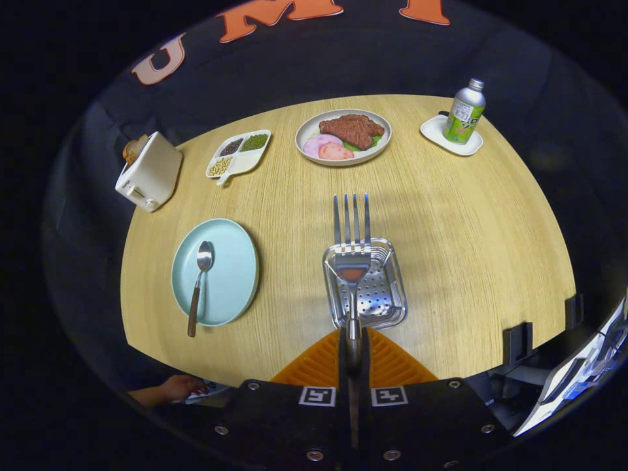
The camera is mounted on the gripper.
Q: The spoon at x=204, y=265 — depth?
A: approximately 14.5 inches
Q: Distance of the spoon at x=204, y=265 relative to the perforated metal cutlery holder at x=382, y=301?
A: approximately 12.6 inches
Q: What's the depth to the spot at x=455, y=226?
A: approximately 11.4 inches
Q: Of the light blue plate at x=231, y=261 and the perforated metal cutlery holder at x=382, y=301, which is a longer way from the camera?
A: the light blue plate
Q: I'd like the distance from the camera to the spot at x=454, y=256.
A: approximately 10.7 inches
Q: The spot at x=188, y=247 and the spot at x=256, y=291: which is further from the camera?
A: the spot at x=188, y=247
